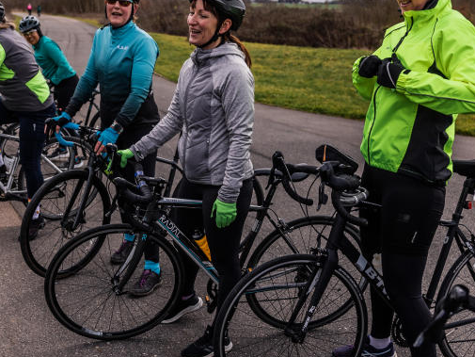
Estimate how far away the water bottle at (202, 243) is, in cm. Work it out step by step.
Edge pixels: (194, 232), (211, 261)
Real span: about 22.9 cm
Span in the image = sqrt((211 - 194)^2 + (261 - 232)^2) = 34 px
Focal length: about 570 px
Depth = focal length * real span / span in the image = 570 * 22.9 / 34 = 383.9 cm
